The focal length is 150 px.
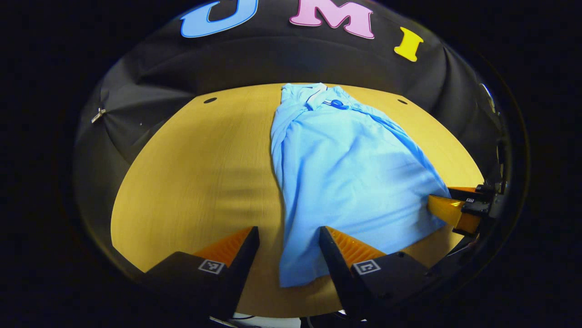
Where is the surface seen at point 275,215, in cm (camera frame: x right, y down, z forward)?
(-2.1, 6.3, 15.9)

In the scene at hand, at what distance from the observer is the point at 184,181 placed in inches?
7.42

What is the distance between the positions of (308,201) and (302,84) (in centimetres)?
52.3

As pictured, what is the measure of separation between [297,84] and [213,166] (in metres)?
0.48

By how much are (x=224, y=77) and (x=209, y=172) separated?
0.51 m

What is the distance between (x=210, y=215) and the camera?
0.15 metres

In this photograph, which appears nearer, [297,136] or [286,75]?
[297,136]

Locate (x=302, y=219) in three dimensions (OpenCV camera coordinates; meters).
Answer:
(0.009, 0.063, 0.148)

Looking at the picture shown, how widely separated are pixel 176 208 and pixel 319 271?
207 millimetres

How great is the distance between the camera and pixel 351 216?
0.501 feet

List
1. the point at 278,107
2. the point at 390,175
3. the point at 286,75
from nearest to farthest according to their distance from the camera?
the point at 390,175, the point at 278,107, the point at 286,75

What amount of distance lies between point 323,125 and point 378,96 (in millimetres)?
429

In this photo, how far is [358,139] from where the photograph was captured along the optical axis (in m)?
0.24

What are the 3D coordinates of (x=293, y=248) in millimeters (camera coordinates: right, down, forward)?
(-1, 91, 125)

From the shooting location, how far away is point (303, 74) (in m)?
0.50

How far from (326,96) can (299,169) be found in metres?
0.30

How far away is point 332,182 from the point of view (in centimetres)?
18.1

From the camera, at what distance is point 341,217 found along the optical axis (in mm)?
152

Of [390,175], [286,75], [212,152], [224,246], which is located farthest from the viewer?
[286,75]

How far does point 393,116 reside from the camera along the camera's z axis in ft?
1.12

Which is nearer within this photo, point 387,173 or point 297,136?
point 387,173

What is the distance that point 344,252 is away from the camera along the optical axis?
0.09 metres

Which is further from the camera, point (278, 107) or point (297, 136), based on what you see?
point (278, 107)
